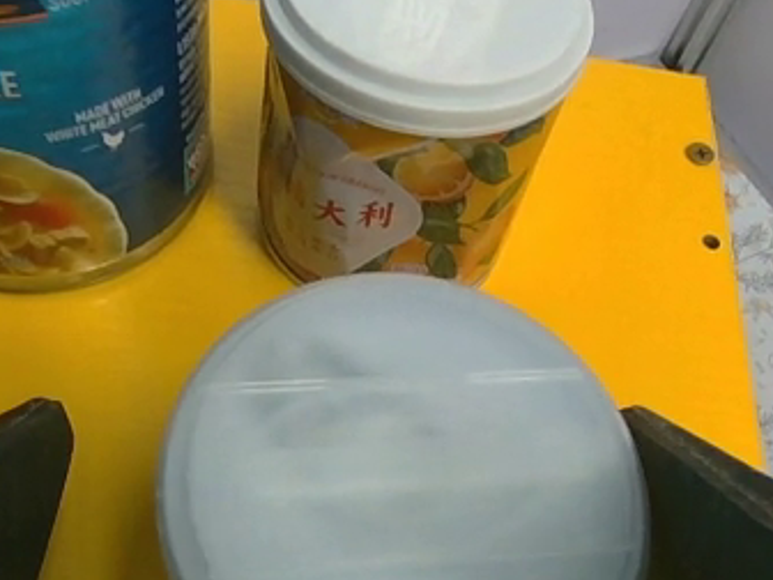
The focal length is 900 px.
[request] Would moving right or moving left take the gripper away from the short pale-lidded can at pixel 426,17?
[reply] left
[request] Vertically in the image, from the short white-lidded can at pixel 406,523 to the short pale-lidded can at pixel 426,17: up or down?
[reply] up
[request] Would the short white-lidded can at pixel 406,523 have to move left to line up with the gripper?
[reply] yes
[request] moving the gripper 0.2 m forward: do the fingertips end up short of the short pale-lidded can at pixel 426,17?
[reply] no
